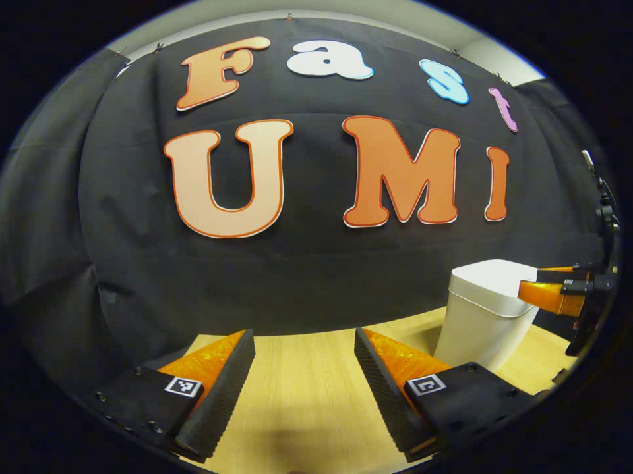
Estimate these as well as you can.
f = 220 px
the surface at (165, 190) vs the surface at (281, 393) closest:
the surface at (281, 393)
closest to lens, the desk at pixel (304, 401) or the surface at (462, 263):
the desk at pixel (304, 401)
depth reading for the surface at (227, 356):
3.6 in
